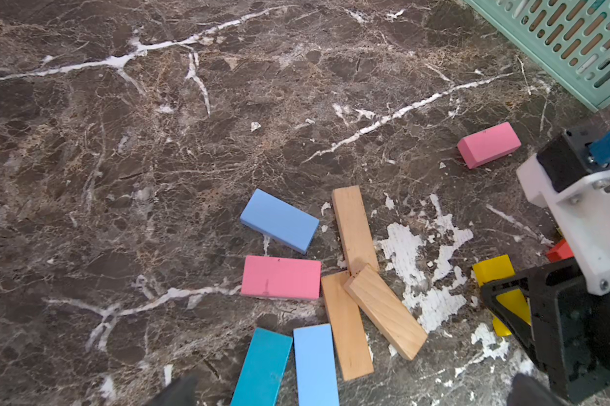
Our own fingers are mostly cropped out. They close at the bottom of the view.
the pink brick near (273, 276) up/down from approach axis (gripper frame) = Down by 7.6 centimeters.
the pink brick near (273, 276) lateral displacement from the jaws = Left by 6.3 centimeters.
